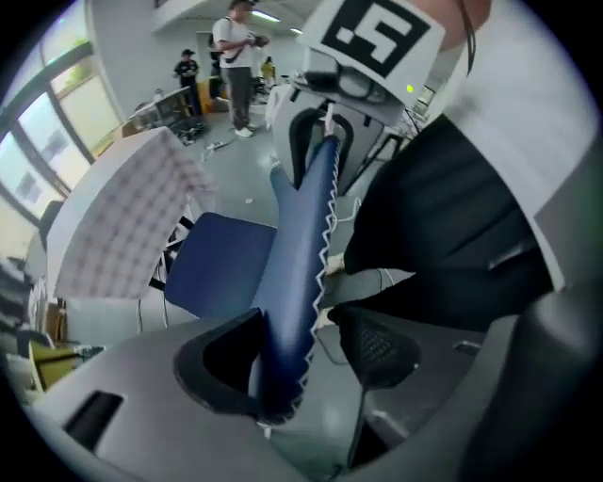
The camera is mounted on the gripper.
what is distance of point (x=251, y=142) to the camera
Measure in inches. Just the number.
61.5

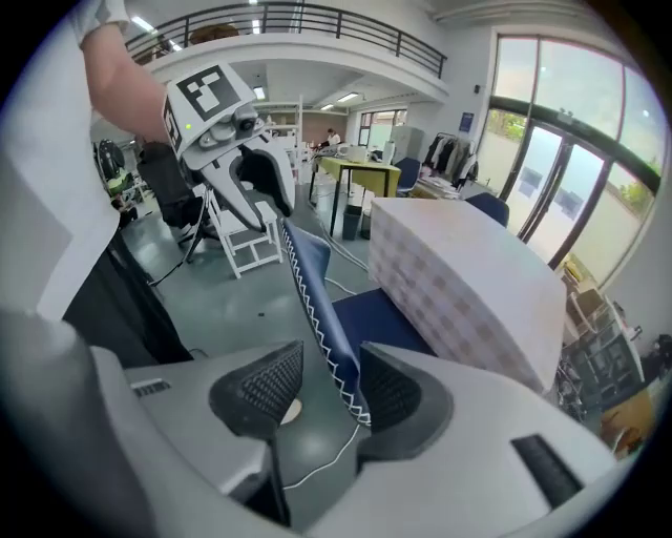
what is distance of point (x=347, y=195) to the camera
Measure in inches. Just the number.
103.6

